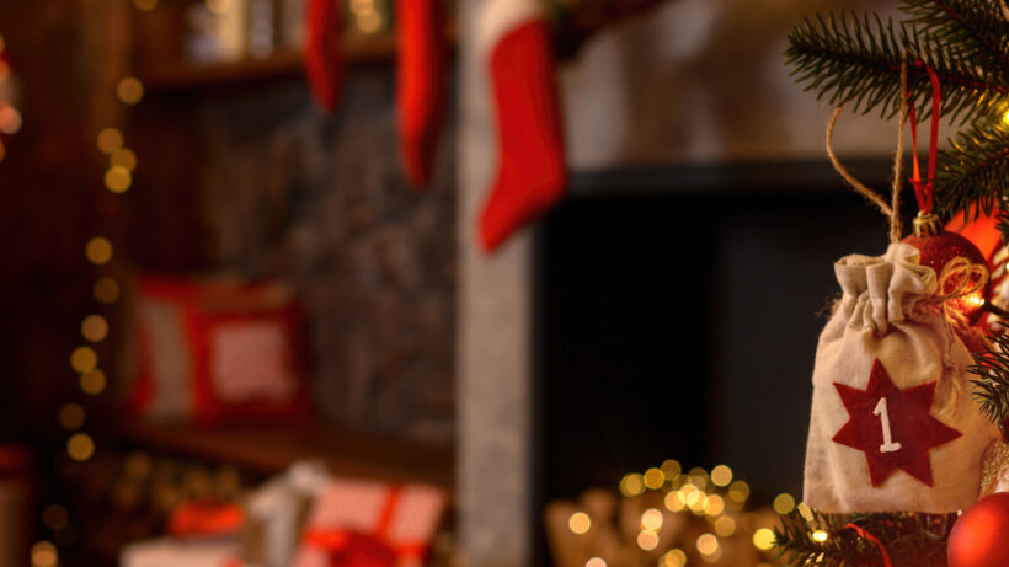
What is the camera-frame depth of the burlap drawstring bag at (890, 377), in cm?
62.4
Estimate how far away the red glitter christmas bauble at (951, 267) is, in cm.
64.2
